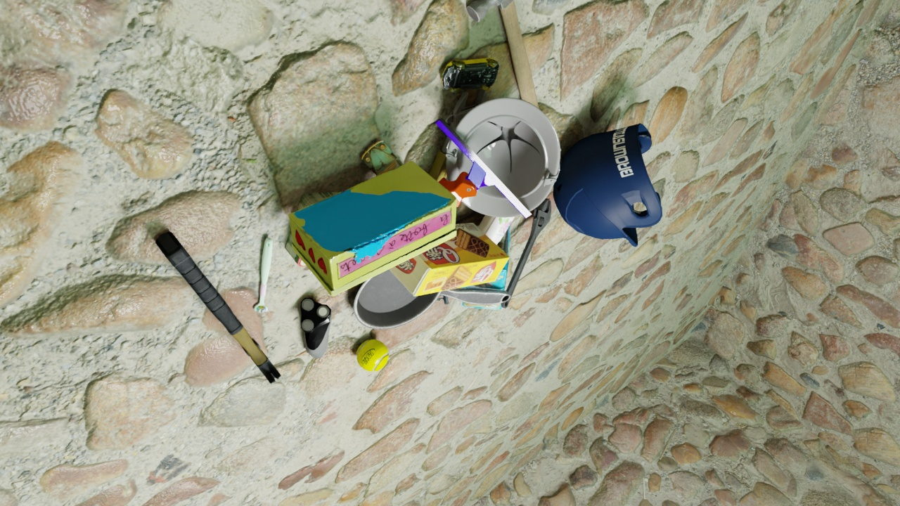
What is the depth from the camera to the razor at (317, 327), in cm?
115.8
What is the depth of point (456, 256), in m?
1.11
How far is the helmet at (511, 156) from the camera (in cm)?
107.3
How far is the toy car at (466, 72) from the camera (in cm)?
100.4
